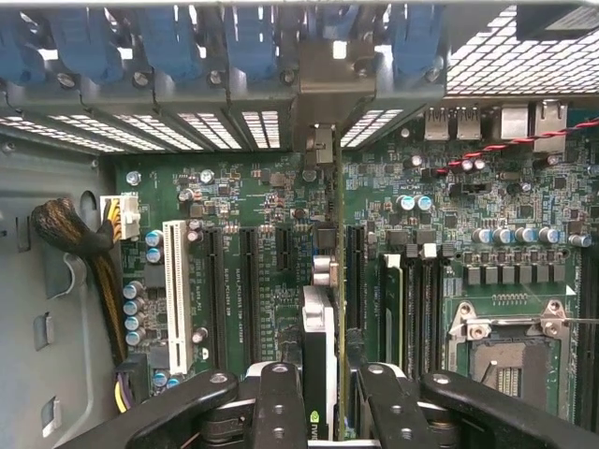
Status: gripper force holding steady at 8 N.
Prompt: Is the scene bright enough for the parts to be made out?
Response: Yes, the scene is lit well enough to make out the parts.

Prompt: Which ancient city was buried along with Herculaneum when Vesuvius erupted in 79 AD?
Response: Pompeii

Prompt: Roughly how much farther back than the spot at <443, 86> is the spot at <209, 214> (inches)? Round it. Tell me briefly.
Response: 4 inches farther.

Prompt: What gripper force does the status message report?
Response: The reported gripper force is 8 N.

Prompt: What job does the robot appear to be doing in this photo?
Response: Handling a computer expansion card

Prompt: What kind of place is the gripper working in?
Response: It is working inside an open metal computer case.

